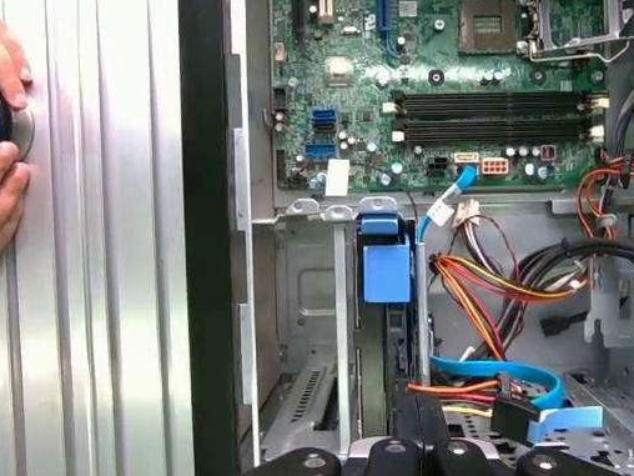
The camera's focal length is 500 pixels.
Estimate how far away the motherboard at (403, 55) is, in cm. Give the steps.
Physical span ~ 23.2 cm
Opposite edges: (272, 55), (599, 55)
Apparent span = 599 - 272 = 327 px
Depth = focal length * physical span / apparent span = 500 * 23.2 / 327 = 35.5 cm
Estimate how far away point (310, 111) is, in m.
0.361
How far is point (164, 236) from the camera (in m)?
0.384
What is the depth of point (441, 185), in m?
0.366
